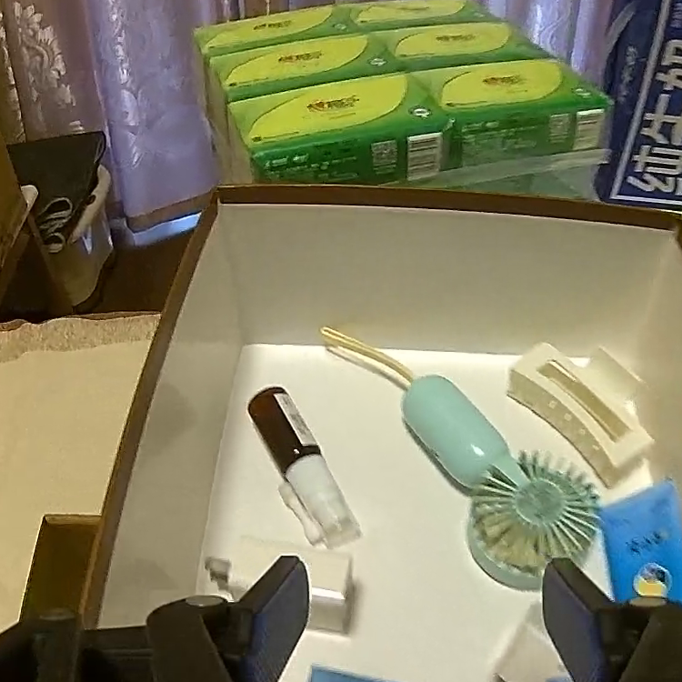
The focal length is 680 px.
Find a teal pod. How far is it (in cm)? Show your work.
Position in the image: (455, 433)
Endpoints: (436, 461), (485, 416)
Size in pixels = sqrt((485 - 436)^2 + (461 - 416)^2) = 67 px
Physical size: about 3.4 cm
Depth = focal length * physical size / size in pixels = 680 * 3.4 / 67 = 34.5 cm
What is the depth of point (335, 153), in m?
0.388
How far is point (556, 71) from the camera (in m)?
0.467
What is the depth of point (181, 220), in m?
1.604
